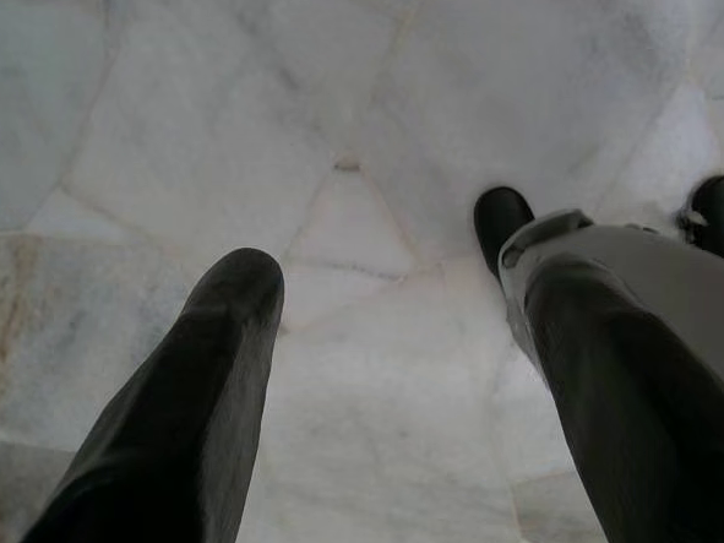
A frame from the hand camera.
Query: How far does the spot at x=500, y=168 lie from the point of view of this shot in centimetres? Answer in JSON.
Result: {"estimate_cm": 57.7}
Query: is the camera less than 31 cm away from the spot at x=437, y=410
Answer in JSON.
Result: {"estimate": false}
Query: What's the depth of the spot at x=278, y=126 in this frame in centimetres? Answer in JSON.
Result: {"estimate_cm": 59.6}
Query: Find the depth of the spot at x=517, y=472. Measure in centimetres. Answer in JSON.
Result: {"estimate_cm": 65.1}
